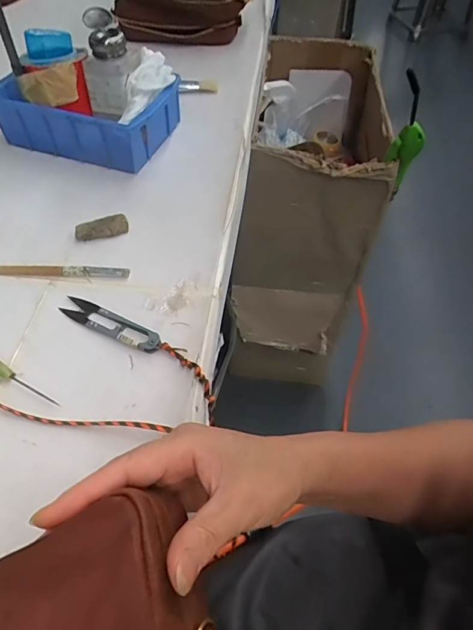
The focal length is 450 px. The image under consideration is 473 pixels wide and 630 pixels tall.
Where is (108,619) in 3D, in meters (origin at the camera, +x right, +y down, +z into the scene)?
(-0.053, 0.126, 0.187)

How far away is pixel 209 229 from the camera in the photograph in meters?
0.479

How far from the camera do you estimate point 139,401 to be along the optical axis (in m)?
0.352

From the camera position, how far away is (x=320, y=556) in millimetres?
429

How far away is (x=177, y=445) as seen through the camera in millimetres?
244

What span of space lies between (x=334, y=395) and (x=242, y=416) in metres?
0.247

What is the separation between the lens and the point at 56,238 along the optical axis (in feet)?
1.530

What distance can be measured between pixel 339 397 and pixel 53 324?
901 mm

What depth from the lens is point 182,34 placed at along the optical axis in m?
0.768

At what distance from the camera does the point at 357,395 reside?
1.169 metres

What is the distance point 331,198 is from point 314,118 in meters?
0.352

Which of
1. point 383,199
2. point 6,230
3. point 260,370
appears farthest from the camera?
point 260,370

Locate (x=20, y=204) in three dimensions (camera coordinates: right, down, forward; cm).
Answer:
(-24.2, -12.4, 50.6)

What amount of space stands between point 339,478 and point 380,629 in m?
0.152

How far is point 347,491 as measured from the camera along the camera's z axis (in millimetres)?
301

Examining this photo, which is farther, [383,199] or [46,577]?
[383,199]

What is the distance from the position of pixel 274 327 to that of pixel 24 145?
1.914 feet

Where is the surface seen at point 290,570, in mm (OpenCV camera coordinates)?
(52, 245, 432)

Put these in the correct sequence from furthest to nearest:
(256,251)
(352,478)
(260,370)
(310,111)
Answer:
1. (260,370)
2. (310,111)
3. (256,251)
4. (352,478)

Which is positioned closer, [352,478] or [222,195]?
[352,478]

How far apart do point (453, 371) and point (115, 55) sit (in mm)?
1143

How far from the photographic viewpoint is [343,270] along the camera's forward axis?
0.852 meters

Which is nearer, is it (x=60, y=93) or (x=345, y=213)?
(x=60, y=93)
